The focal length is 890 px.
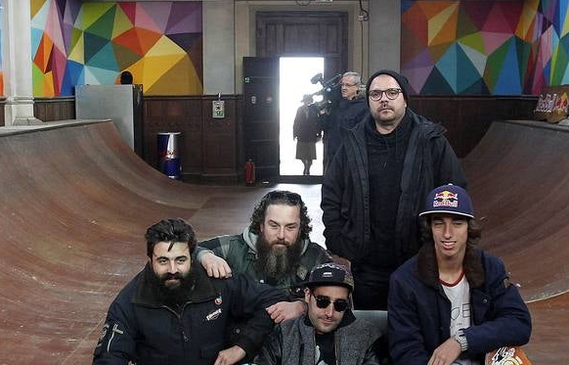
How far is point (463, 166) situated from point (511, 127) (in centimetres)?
104

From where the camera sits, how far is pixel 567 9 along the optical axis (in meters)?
11.2

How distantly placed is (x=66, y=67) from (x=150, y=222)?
209 inches

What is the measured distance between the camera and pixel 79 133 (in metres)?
10.4

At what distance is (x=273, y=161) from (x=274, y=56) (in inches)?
65.4

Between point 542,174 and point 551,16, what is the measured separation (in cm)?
381

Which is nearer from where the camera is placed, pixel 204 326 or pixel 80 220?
pixel 204 326

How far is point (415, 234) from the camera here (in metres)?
3.38

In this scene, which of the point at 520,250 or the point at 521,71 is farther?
the point at 521,71

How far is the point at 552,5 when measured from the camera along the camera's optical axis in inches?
471

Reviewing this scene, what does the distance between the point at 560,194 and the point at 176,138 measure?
24.3 feet

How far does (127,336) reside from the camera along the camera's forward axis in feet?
9.88

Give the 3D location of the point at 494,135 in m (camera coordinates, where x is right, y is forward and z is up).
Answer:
(2.90, 12.35, 0.64)

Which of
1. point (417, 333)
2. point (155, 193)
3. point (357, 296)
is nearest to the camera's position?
point (417, 333)

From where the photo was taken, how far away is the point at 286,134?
65.8 feet

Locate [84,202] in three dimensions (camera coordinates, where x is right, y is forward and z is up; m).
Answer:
(-1.94, 8.69, -0.19)

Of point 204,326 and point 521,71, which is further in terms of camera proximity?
point 521,71

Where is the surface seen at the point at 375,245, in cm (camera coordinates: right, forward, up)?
(35, 343, -24)

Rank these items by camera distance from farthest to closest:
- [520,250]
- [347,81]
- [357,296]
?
[520,250]
[347,81]
[357,296]

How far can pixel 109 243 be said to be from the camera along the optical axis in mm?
7560

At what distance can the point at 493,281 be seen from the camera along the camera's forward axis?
2.83 m

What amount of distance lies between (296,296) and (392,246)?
1.47 feet

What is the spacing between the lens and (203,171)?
566 inches
